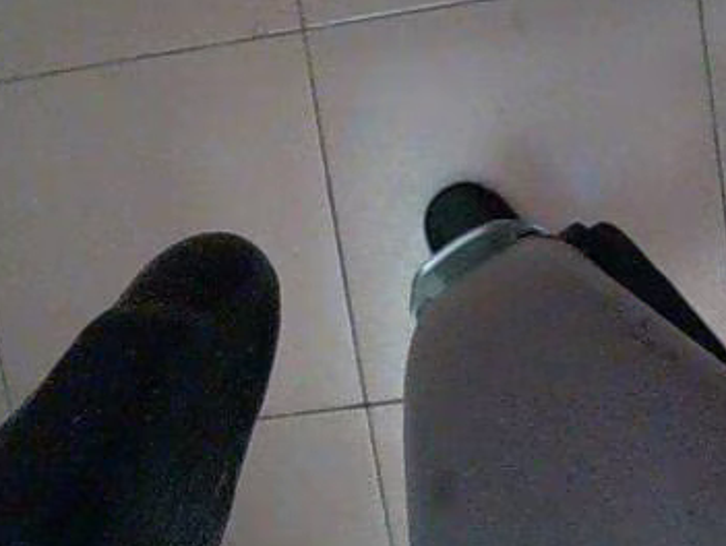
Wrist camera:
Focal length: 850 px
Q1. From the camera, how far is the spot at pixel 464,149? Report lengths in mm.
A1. 580 mm

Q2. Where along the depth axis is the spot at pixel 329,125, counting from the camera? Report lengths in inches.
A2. 23.3 in

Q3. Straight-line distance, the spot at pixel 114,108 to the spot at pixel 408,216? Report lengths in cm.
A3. 22.2 cm

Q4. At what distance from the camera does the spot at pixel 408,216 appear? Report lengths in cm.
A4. 59.5 cm

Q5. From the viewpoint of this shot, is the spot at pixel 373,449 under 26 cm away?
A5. nope

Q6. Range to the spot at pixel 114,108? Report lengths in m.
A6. 0.614 m

